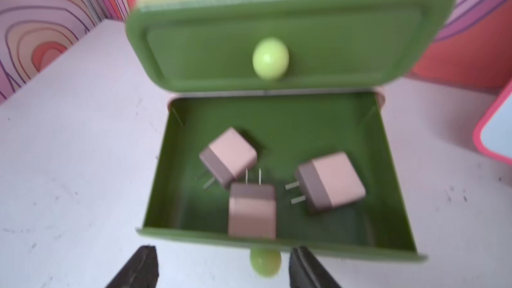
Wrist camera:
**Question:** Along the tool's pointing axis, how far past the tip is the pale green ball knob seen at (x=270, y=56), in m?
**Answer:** 0.079 meters along the approach axis.

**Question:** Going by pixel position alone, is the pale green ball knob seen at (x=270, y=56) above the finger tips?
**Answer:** Yes.

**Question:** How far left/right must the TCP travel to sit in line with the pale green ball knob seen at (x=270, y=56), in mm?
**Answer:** I'd say 25 millimeters to the right.

